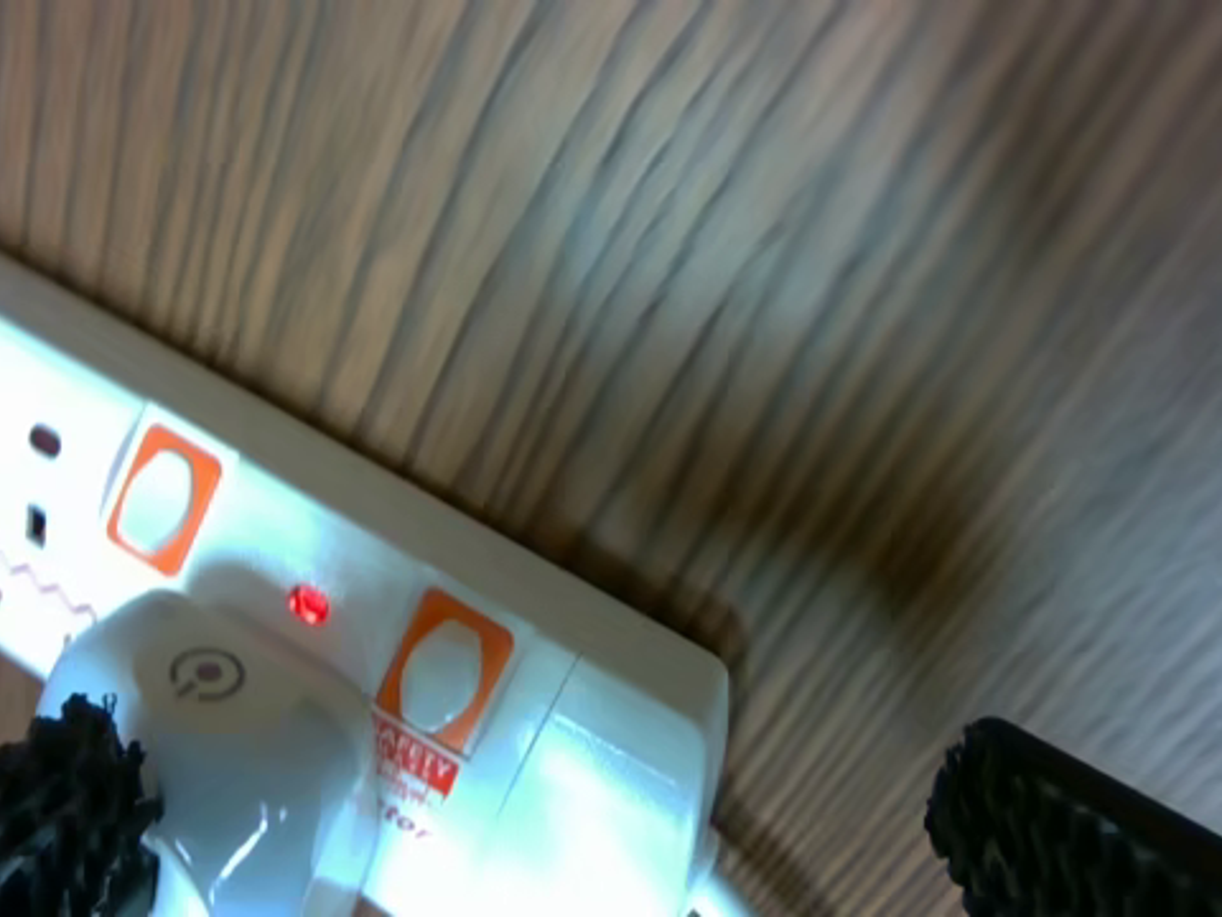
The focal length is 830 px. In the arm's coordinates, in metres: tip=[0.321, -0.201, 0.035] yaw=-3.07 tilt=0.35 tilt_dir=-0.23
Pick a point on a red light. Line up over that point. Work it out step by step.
Red light: pixel (306, 602)
Spot straight below the gripper: (622, 636)
Offset right in the picture ≈ -0.048 m
Offset up in the picture ≈ 0.001 m
Picture right, in the arm's axes = (cos(yaw), sin(yaw)) = (cos(-3.07), sin(-3.07)) = (-0.997, -0.072)
Picture up, in the arm's axes = (-sin(yaw), cos(yaw)) = (0.072, -0.997)
Move = offset right · picture right + offset up · picture up = -0.048 · (-0.997, -0.072) + 0.001 · (0.072, -0.997) = (0.048, 0.002) m
New position = tip + move = (0.321, -0.201) + (0.048, 0.002) = (0.369, -0.199) m
Distance to move = √(0.048² + 0.002²) = 0.048 m
Lined up to begin with (within 0.02 m)? 0.048 ≥ 0.02, so no
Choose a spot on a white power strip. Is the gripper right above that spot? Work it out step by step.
White power strip: pixel (24, 457)
Spot straight below the gripper: (622, 636)
Offset right in the picture ≈ -0.104 m
Offset up in the picture ≈ 0.018 m
Picture right, in the arm's axes = (cos(yaw), sin(yaw)) = (cos(-3.07), sin(-3.07)) = (-0.997, -0.072)
Picture up, in the arm's axes = (-sin(yaw), cos(yaw)) = (0.072, -0.997)
Move = offset right · picture right + offset up · picture up = -0.104 · (-0.997, -0.072) + 0.018 · (0.072, -0.997) = (0.105, -0.010) m
New position = tip + move = (0.321, -0.201) + (0.105, -0.010) = (0.426, -0.211) m
Distance to move = √(0.105² + (-0.010)²) = 0.105 m
Lined up (within 0.02 m)? 0.105 ≥ 0.02, so no
